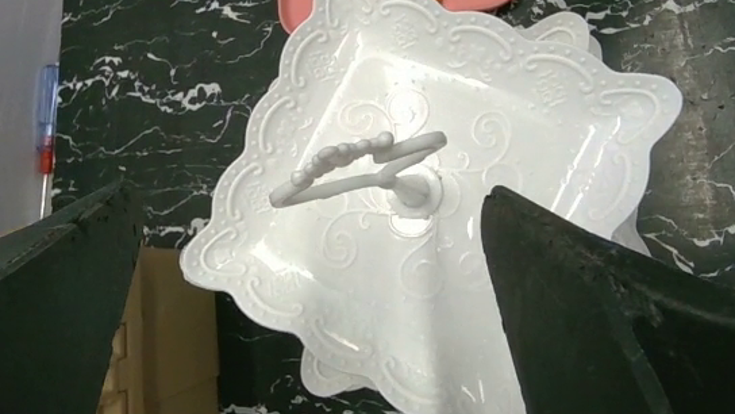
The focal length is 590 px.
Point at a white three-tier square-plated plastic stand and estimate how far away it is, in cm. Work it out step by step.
Position in the image: (514, 121)
Edge pixels: (346, 390), (524, 29)
Span in the image = sqrt((524 - 346)^2 + (390 - 29)^2) = 402 px
Real span: about 15.3 cm
Distance = focal length * real span / span in the image = 590 * 15.3 / 402 = 22.5 cm
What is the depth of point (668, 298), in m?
0.078
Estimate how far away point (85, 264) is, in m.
0.113
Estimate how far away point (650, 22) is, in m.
0.449
